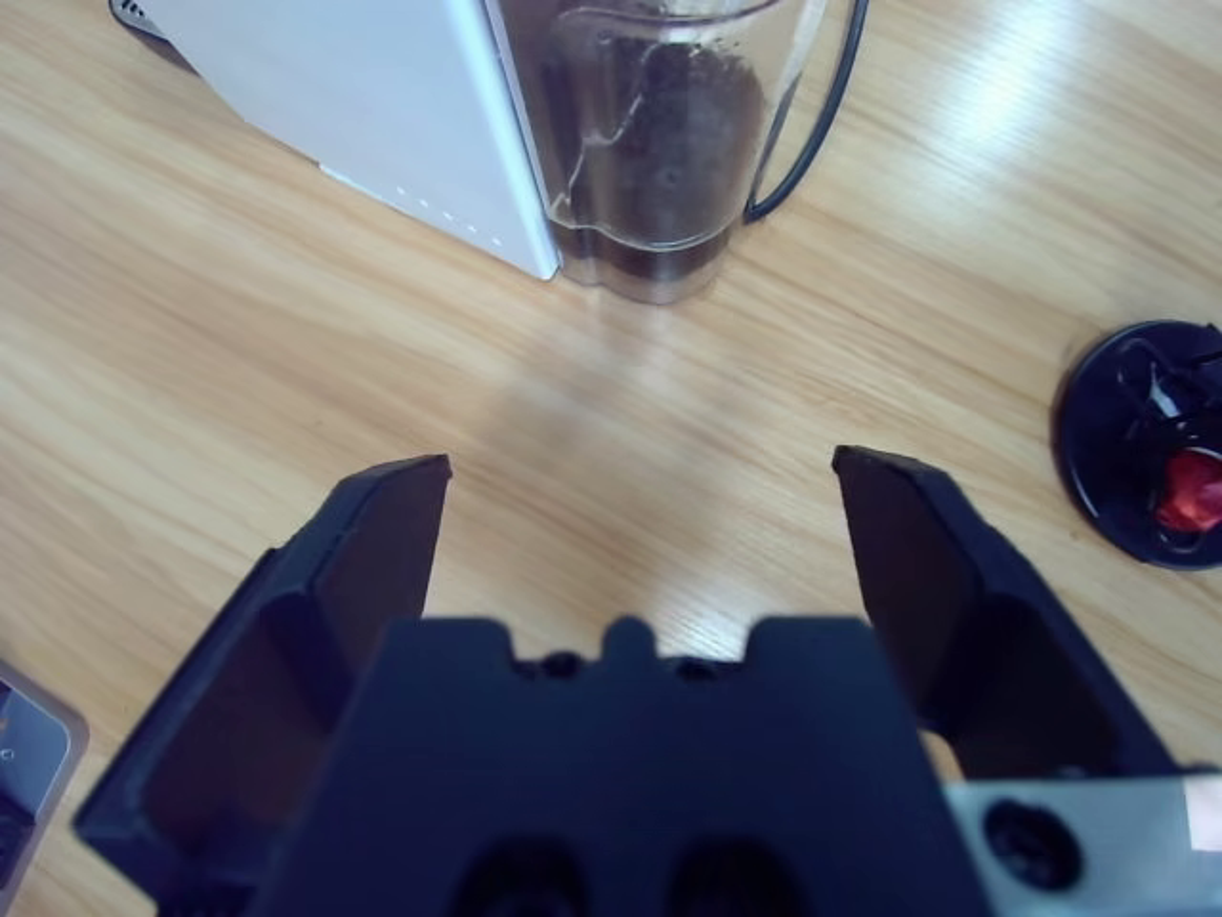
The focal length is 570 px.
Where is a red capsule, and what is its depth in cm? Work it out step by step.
Pixel: (1188, 491)
Endpoints: (1188, 449), (1188, 532)
Span in the image = 532 - 449 = 83 px
Physical span ≈ 3.1 cm
Depth = focal length × physical span / span in the image = 570 × 3.1 / 83 = 21.3 cm
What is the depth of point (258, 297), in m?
0.258
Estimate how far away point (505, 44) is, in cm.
13.8
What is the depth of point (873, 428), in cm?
25.0
